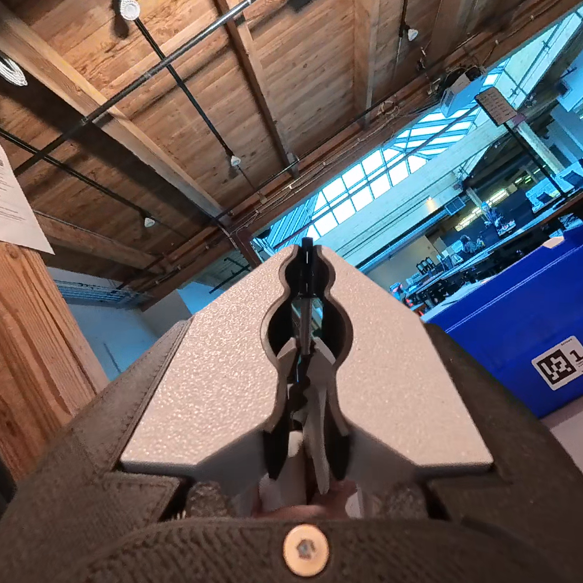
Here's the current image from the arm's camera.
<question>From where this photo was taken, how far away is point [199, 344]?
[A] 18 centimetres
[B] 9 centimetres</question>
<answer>[B]</answer>
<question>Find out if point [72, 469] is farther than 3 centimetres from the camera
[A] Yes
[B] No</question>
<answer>[A]</answer>
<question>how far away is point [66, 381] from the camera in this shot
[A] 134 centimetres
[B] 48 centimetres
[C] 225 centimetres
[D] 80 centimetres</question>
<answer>[D]</answer>
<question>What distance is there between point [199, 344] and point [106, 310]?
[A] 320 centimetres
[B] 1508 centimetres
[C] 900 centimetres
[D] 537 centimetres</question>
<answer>[D]</answer>
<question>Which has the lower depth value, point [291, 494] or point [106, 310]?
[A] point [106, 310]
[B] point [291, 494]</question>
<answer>[B]</answer>
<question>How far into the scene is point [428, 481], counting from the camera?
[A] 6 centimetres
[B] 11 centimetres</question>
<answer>[A]</answer>
